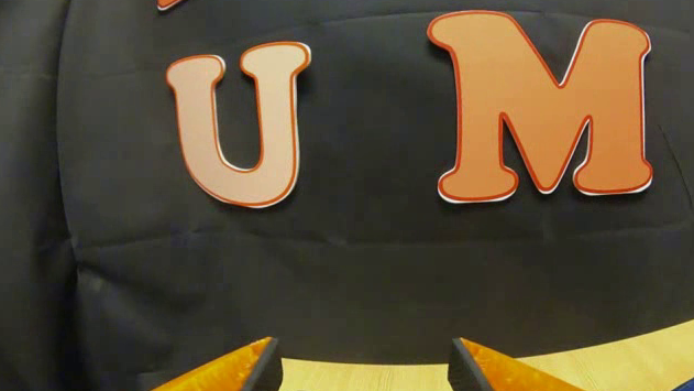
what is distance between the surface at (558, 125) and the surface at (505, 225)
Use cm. approximately 20.1 cm
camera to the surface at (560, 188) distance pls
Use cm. approximately 48.8 cm
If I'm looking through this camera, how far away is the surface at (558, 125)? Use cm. approximately 45.6 cm
